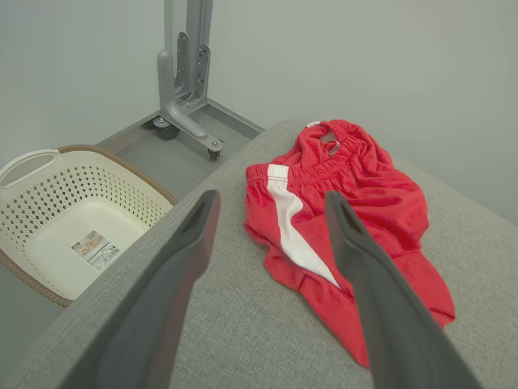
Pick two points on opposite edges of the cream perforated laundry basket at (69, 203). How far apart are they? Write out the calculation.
Real size ~ 25.8 cm
Endpoints: (4, 265), (118, 158)
Apparent size = sqrt((118 - 4)**2 + (265 - 158)**2) = 156 px
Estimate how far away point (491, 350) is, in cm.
21.7
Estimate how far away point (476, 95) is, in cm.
51.2
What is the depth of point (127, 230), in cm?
55.5
